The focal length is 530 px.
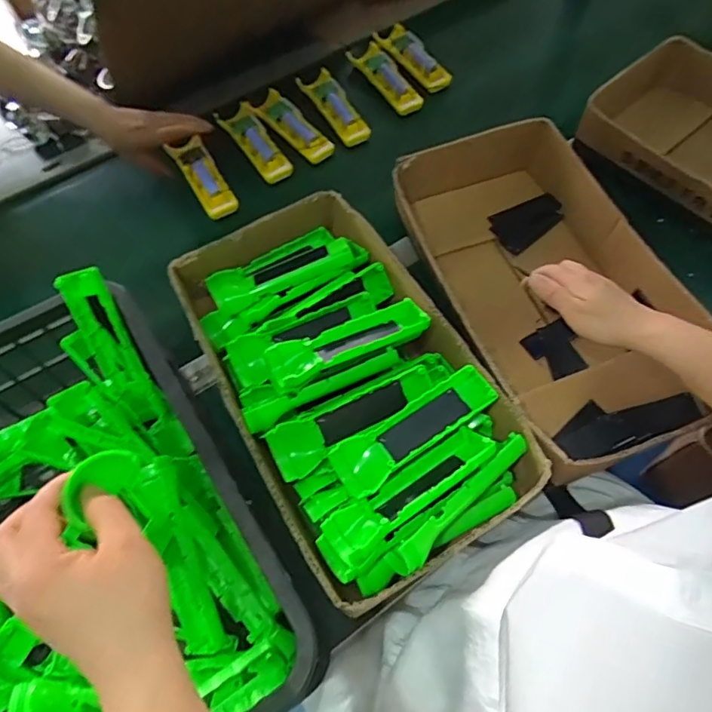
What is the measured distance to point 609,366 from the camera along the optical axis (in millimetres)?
587

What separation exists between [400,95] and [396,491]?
656mm

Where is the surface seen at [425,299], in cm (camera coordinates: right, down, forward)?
(7.5, -6.2, 57.7)

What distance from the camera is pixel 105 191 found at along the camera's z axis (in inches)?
31.41

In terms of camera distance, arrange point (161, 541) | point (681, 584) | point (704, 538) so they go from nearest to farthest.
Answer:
point (681, 584), point (704, 538), point (161, 541)

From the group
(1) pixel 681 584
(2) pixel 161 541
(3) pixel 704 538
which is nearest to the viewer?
(1) pixel 681 584

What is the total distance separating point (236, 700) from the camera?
0.422 metres

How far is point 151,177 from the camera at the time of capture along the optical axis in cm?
76.1

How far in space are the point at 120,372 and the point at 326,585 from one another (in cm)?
29.5

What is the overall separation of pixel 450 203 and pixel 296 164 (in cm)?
23.5

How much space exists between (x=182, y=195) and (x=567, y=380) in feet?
1.876

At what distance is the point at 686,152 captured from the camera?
757mm

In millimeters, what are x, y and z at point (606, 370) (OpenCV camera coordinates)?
(276, 16, 587)

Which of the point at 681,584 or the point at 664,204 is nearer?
the point at 681,584

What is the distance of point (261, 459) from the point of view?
0.494 meters

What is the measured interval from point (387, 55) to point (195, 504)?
2.565 ft

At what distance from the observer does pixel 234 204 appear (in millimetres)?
737

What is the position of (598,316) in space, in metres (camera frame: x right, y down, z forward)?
(0.221, -0.036, 0.487)

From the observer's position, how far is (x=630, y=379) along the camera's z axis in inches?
22.96

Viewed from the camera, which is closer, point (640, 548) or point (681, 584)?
point (681, 584)

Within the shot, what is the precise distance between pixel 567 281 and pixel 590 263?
19.0 centimetres

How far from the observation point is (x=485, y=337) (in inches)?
24.48

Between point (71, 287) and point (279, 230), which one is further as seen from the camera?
point (279, 230)
